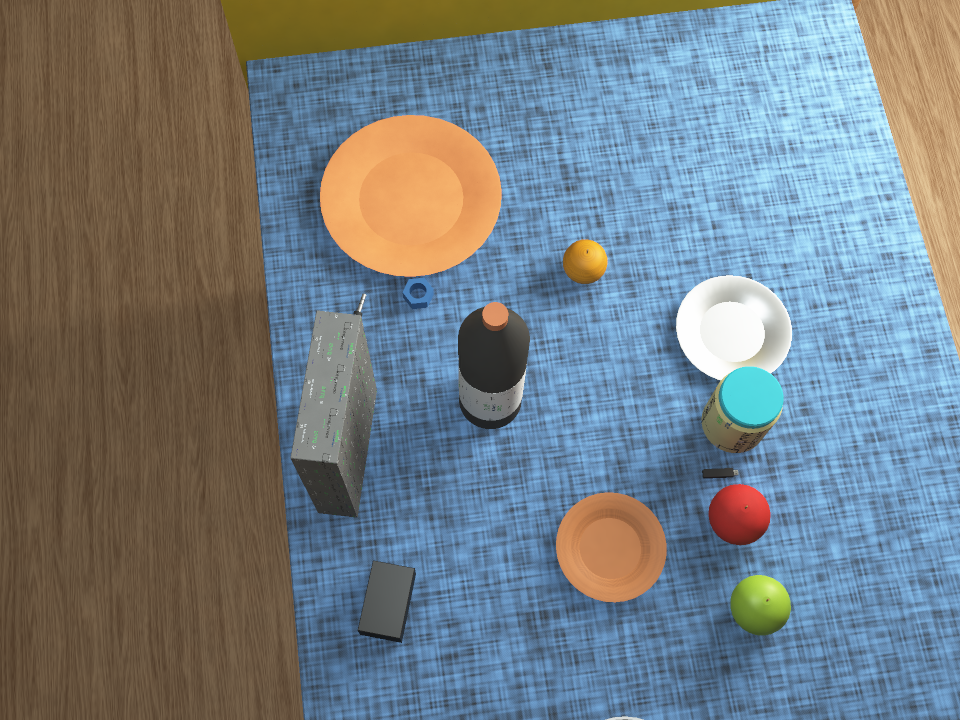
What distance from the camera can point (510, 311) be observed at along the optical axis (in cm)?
145.6

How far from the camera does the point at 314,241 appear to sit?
1.761 meters

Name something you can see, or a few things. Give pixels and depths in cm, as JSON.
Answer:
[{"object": "plate", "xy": [611, 547], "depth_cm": 160.4}, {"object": "bottle", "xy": [492, 365], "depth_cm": 143.8}]

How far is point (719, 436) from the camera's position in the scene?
1615 millimetres

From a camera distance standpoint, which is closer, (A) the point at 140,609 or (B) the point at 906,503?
(B) the point at 906,503

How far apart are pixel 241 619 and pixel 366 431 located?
98.5 centimetres

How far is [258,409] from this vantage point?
258.7cm

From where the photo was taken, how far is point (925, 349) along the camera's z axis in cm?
171.2

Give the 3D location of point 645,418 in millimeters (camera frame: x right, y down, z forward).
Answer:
(231, 82, 1671)

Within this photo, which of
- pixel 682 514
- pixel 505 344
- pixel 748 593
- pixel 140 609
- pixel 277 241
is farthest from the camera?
pixel 140 609

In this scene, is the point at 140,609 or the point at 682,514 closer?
the point at 682,514

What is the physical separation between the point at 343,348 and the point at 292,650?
1.187 m

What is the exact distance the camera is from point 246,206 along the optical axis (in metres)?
2.757

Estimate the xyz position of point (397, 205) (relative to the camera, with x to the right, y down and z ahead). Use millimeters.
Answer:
(-122, -229, 1779)

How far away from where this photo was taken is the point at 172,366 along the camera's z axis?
2619 mm

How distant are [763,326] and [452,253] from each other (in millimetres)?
460

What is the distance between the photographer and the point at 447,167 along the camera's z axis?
1.802 meters

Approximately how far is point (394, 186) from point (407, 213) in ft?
0.162
